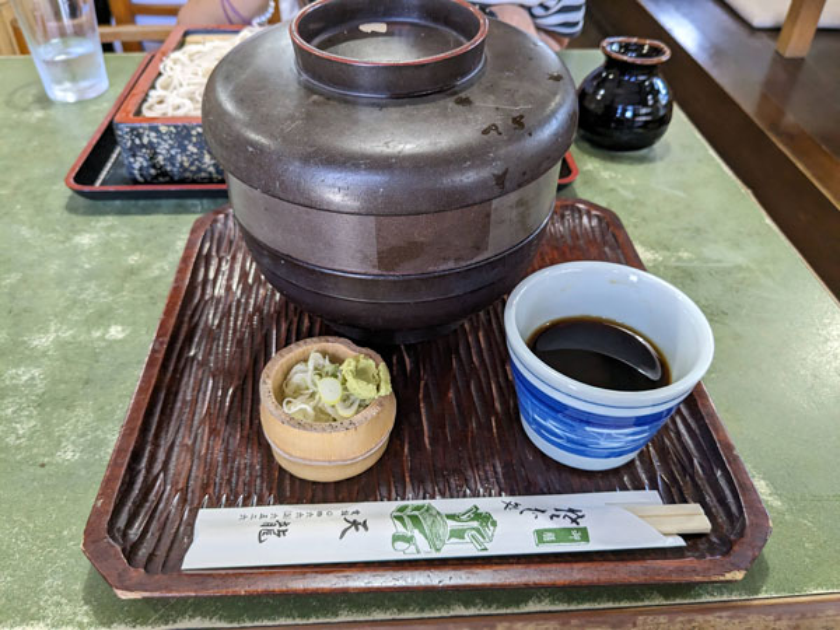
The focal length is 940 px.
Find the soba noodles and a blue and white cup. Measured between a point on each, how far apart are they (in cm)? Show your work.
Soba noodles: pixel (188, 77), depth ≈ 62.1 cm
Blue and white cup: pixel (577, 402), depth ≈ 38.9 cm
Gap across the image ≈ 29.1 cm
Depth gap = 62.1 - 38.9 = 23.2 cm
Distance = √(gap across the image² + depth gap²) = √(29.1² + 23.2²) = 37.2 cm
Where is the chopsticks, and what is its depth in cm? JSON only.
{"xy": [672, 517], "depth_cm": 39.4}
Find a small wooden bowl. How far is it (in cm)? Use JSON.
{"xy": [322, 437], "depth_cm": 39.4}
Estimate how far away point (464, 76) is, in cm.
40.3
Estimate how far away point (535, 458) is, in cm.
42.7
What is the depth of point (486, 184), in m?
0.381
